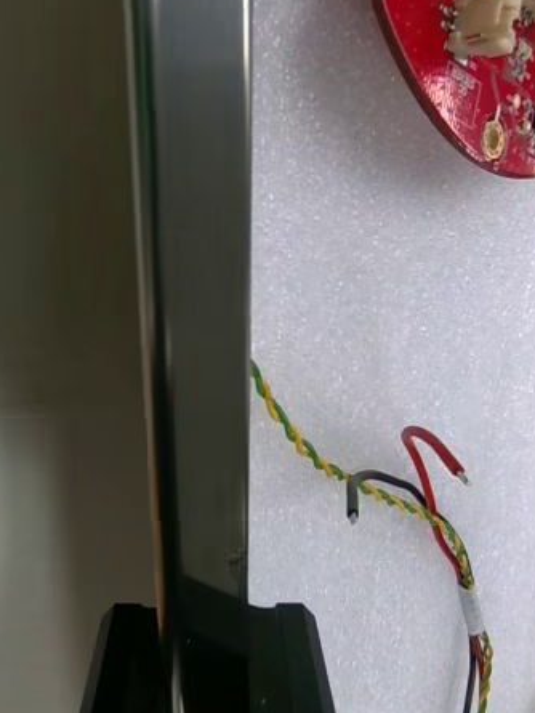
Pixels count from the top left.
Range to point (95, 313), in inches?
I'd estimate 4.5in.

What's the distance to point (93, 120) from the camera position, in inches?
Close to 4.0in.

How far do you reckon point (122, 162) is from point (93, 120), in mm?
My estimate is 9mm.

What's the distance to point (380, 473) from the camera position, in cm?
It's about 18.2cm away.

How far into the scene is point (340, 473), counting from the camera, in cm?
Maybe 17.2cm.

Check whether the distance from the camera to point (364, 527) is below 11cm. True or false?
False.

